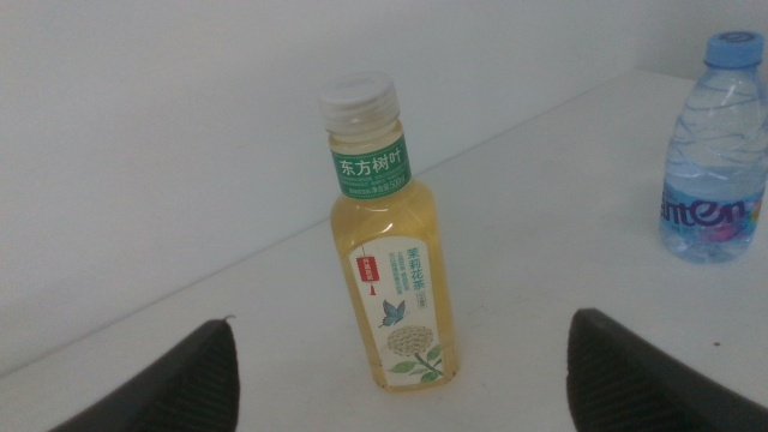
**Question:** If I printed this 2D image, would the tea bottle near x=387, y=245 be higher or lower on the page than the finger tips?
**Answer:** higher

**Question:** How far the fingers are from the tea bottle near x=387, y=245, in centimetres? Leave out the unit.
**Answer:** 17.1

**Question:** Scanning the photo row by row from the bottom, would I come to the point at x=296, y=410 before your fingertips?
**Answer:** yes

